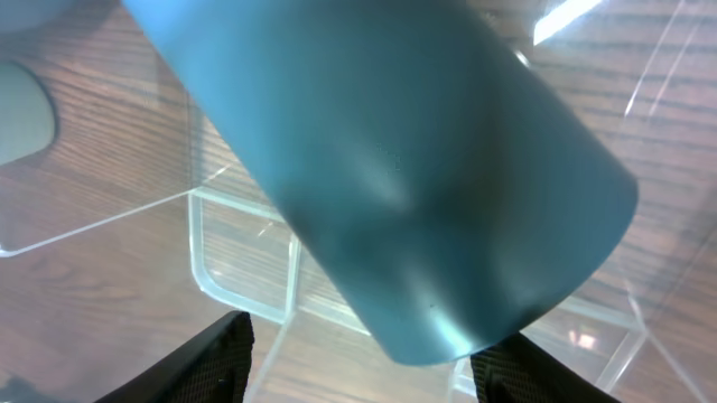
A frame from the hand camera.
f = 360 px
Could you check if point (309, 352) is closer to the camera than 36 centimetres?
yes
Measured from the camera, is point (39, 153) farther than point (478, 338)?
yes
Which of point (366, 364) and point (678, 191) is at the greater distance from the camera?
point (366, 364)
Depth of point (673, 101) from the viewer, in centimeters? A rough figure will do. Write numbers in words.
thirteen centimetres
